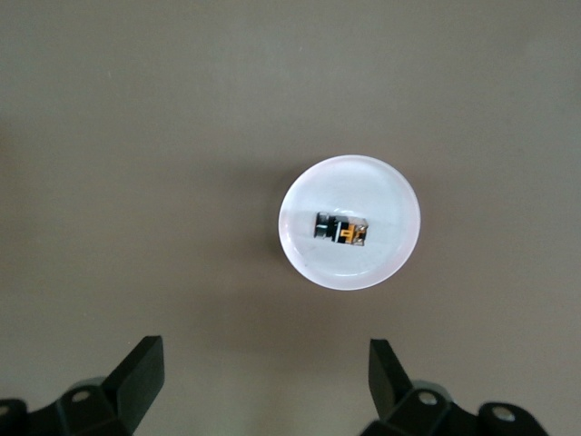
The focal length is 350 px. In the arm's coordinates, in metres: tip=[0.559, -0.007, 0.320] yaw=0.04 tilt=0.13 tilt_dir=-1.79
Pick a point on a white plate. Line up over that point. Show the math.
White plate: pixel (359, 186)
Spot straight below the gripper: (289, 207)
Offset right in the picture ≈ 0.092 m
Offset up in the picture ≈ 0.026 m
Picture right, in the arm's axes = (cos(yaw), sin(yaw)) = (cos(0.04), sin(0.04)) = (0.999, 0.040)
Picture up, in the arm's axes = (-sin(yaw), cos(yaw)) = (-0.040, 0.999)
Move = offset right × picture right + offset up × picture up = 0.092 × (0.999, 0.040) + 0.026 × (-0.040, 0.999) = (0.091, 0.030) m
New position = tip + move = (0.559, -0.007) + (0.091, 0.030) = (0.650, 0.023) m
Length of the move = √(0.091² + 0.030²) = 0.096 m
Lined up before the move (within 0.02 m)? 0.096 ≥ 0.02, so no
